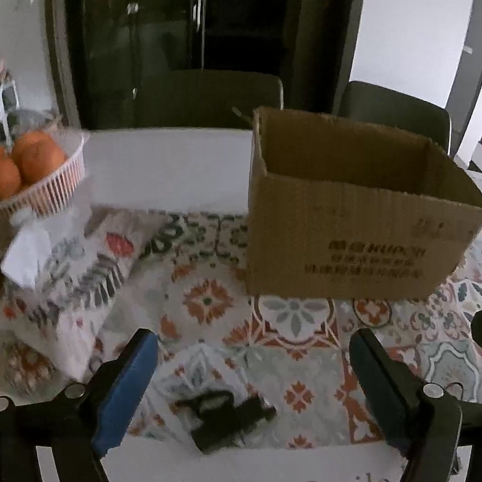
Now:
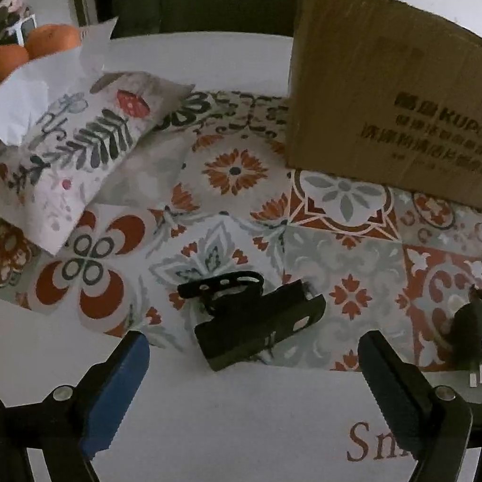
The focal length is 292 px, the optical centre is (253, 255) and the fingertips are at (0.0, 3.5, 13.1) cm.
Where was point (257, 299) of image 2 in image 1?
[229, 411]
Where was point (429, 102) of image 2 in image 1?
[357, 242]
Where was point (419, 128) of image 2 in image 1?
[351, 260]
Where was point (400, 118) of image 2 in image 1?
[334, 256]
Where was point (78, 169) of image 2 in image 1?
[86, 309]
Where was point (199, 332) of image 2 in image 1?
[193, 433]
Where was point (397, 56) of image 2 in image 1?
[328, 217]
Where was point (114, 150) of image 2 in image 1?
[111, 290]
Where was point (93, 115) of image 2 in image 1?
[91, 260]
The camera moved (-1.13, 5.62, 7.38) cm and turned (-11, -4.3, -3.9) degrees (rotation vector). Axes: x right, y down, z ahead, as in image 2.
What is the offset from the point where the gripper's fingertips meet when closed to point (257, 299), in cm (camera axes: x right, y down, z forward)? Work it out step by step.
Match in image 1: (229, 411)
Lens distortion: too large to triangulate
Estimated depth ≈ 15.0 cm
Right of the camera = (x - centre x) * depth / focal length = (257 - 253) * 15.0 / 292 = 0.2 cm
Down from the camera = (y - centre y) * depth / focal length = (299 - 255) * 15.0 / 292 = 2.3 cm
From the fingertips = (right, down, depth) - fingertips = (0.2, 2.3, 15.0) - (0.0, 3.5, 13.1) = (0.2, -1.2, 1.9) cm
Would closing now pinch that exact spot? no
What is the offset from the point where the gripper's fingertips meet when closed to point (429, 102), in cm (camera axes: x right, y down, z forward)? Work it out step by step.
Match in image 1: (357, 242)
Lens distortion: too large to triangulate
Estimated depth ≈ 15.3 cm
Right of the camera ≈ 12.1 cm
Down from the camera ≈ -10.6 cm
From the fingertips = (right, down, depth) - fingertips = (12.1, -10.6, 15.3) - (0.0, 3.5, 13.1) = (12.1, -14.1, 2.2) cm
Would closing now pinch that exact spot? no
